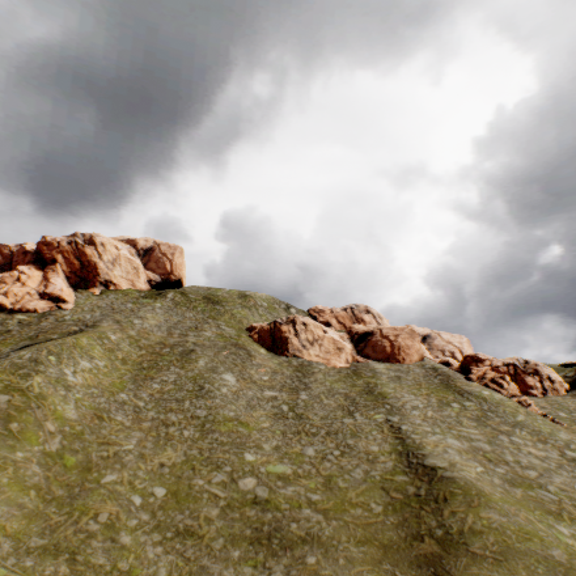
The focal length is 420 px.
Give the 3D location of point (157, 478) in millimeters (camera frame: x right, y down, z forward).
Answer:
(-8782, 12924, 27443)

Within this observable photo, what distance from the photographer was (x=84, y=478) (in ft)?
85.6

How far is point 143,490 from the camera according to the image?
2601 cm

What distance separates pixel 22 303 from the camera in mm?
61730

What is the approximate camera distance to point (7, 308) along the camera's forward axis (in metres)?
60.6

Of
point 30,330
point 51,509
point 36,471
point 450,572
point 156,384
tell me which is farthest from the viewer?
point 30,330

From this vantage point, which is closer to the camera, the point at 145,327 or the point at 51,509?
the point at 51,509

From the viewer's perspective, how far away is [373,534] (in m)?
22.3

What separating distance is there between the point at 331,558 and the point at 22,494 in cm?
1764

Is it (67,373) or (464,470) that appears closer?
(464,470)

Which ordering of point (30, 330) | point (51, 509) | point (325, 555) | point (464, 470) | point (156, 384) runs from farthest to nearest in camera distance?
point (30, 330)
point (156, 384)
point (464, 470)
point (51, 509)
point (325, 555)

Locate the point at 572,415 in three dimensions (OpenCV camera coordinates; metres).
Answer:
(29.79, 13.59, 43.71)

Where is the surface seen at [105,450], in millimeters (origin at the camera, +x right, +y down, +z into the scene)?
(-13169, 11858, 29422)

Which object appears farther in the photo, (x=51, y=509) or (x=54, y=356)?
(x=54, y=356)

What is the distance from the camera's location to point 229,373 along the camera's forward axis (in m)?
46.0

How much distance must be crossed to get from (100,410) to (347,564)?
2361 cm

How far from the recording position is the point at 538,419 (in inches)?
1575

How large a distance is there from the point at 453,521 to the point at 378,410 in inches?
646

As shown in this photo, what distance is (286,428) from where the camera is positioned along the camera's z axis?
1405 inches

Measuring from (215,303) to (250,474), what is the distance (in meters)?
49.1

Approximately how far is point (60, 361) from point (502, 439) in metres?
39.4

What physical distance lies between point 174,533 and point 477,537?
16119 millimetres

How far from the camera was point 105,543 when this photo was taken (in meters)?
21.1
